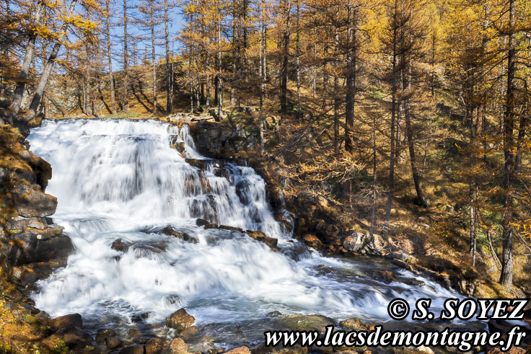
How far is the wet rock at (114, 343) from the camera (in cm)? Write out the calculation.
Edges: (105, 342), (121, 342)
Actual span: about 32.1 cm
Span in pixels = 121 - 105 = 16 px
Focal length: about 310 px
Distance from the camera = focal length * actual span / span in pixels = 310 * 32.1 / 16 = 621.9 cm
